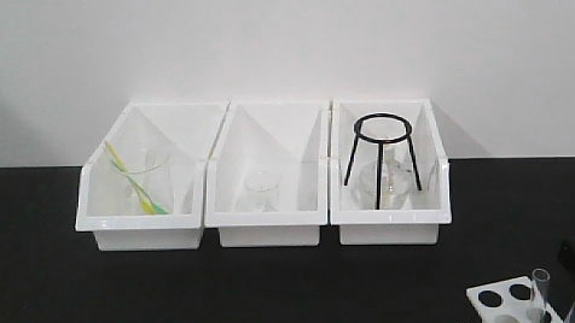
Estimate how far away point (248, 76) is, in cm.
91.6
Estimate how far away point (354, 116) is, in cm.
93.8
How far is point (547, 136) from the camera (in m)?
0.980
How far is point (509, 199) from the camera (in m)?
0.894
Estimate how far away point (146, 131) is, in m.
0.941
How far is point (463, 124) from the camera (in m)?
0.962
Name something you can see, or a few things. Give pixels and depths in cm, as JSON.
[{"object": "clear glass funnel", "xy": [154, 186], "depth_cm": 90.8}, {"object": "clear glass flask", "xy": [398, 183], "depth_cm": 87.4}, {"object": "clear glass beaker", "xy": [261, 185], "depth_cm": 90.2}, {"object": "black wire tripod stand", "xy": [381, 129], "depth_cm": 94.5}]
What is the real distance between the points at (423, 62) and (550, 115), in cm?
23.0
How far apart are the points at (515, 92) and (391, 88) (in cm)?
19.4
